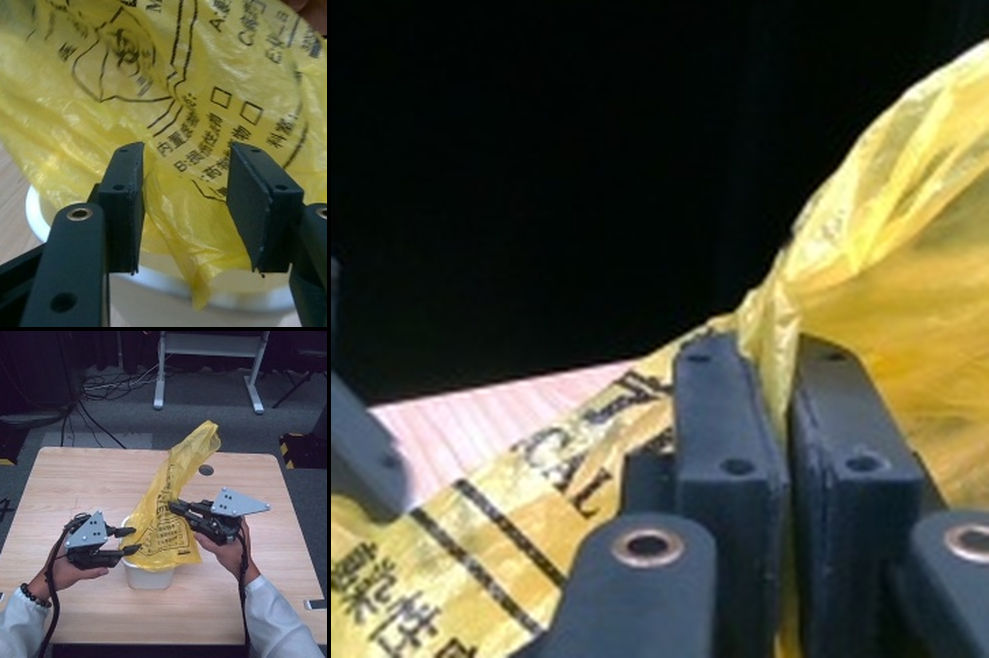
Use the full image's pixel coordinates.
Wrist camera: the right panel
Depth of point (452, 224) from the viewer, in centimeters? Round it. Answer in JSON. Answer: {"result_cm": 114}
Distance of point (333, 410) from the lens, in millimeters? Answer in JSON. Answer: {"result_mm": 178}
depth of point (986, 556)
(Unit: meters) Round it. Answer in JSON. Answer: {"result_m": 0.07}
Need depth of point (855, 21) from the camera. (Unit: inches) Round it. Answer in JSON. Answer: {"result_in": 54}
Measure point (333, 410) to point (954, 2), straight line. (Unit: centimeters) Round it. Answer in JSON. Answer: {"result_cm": 141}
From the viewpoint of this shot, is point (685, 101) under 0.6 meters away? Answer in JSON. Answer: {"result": false}
